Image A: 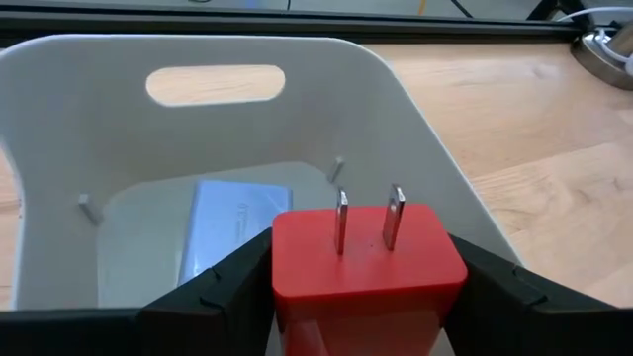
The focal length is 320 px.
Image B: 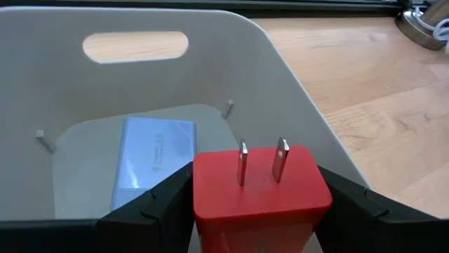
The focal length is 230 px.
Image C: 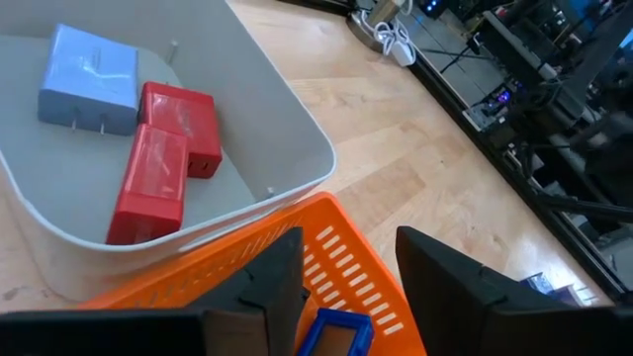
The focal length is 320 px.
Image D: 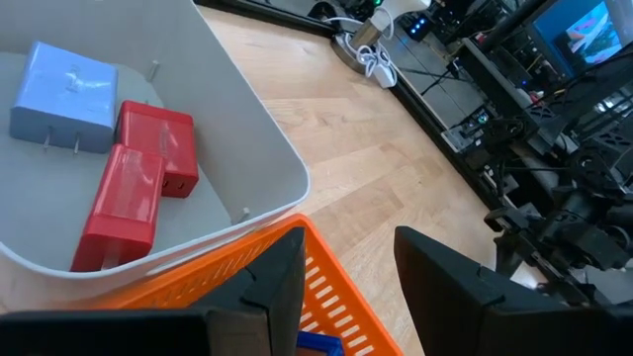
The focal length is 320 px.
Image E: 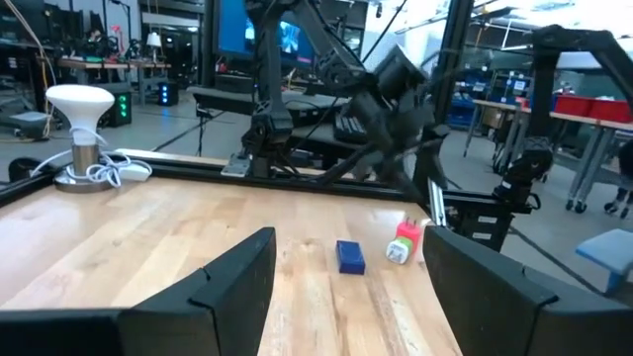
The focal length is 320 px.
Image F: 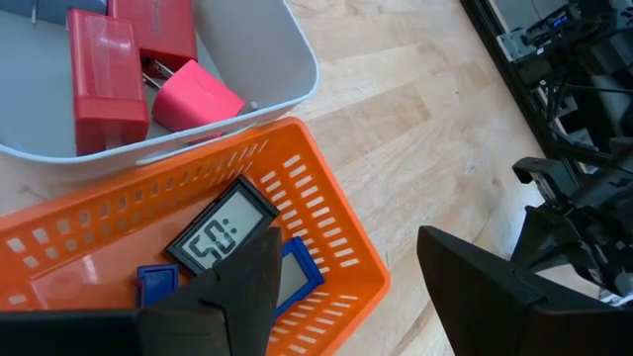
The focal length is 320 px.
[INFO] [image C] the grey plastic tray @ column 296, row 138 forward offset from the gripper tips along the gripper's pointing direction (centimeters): 10
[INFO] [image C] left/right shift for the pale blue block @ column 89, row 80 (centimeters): 14 to the left
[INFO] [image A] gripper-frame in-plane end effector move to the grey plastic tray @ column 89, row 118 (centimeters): 10 to the left and 4 up
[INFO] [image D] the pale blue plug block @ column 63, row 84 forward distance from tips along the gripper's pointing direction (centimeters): 10
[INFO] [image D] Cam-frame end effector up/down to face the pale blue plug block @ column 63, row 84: up
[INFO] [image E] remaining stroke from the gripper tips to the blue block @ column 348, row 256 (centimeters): 28
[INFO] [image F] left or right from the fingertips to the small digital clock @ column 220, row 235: left
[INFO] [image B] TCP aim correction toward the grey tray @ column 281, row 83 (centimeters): 2 to the right and 3 up
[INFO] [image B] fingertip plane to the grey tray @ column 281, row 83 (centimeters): 4
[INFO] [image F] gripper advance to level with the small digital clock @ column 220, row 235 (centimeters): 7
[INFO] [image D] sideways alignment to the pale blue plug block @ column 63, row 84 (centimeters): 16 to the left
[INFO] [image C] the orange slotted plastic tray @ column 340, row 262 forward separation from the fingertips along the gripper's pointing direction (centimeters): 8
